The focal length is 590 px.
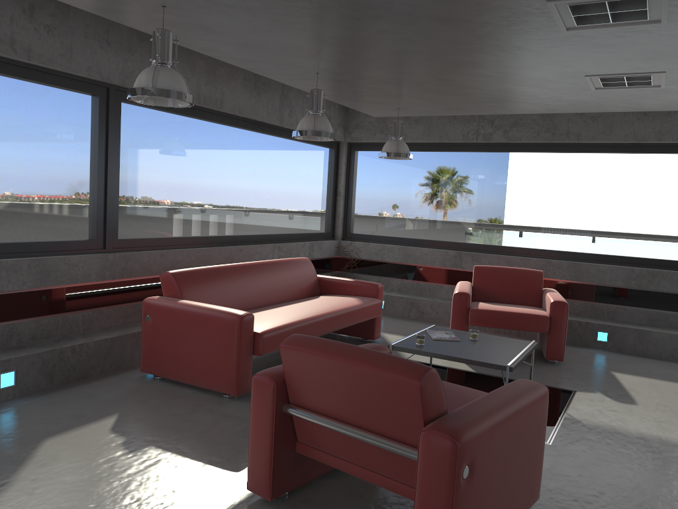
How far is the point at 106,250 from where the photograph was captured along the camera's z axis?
5.30m

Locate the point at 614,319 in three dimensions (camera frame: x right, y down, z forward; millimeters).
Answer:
(3369, 791, 7191)

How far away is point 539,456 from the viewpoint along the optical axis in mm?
2981

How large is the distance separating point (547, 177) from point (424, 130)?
1799mm

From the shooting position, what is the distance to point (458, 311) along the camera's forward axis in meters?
6.27

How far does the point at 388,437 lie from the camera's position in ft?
8.45

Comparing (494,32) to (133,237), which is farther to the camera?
(133,237)

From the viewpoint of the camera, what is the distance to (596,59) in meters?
4.14

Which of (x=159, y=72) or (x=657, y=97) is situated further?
(x=657, y=97)

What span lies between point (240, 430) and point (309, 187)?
4975mm

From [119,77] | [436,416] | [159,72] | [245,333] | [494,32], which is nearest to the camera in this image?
[436,416]

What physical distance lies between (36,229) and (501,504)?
4055mm

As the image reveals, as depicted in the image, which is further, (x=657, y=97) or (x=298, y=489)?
(x=657, y=97)

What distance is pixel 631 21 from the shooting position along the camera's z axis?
10.9ft

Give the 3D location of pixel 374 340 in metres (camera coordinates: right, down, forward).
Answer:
(0.40, 0.98, 6.70)

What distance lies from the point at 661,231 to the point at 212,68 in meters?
5.55

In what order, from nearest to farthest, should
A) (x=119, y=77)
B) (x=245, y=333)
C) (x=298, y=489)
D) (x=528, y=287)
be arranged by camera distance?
(x=298, y=489) < (x=245, y=333) < (x=119, y=77) < (x=528, y=287)

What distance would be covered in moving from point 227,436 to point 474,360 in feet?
6.14

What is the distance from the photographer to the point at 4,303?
4436 millimetres

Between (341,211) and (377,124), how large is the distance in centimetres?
140

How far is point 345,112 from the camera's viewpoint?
879 cm

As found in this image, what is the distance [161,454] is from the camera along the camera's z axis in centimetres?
345

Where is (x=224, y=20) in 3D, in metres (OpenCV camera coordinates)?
(-0.73, -1.48, 3.71)
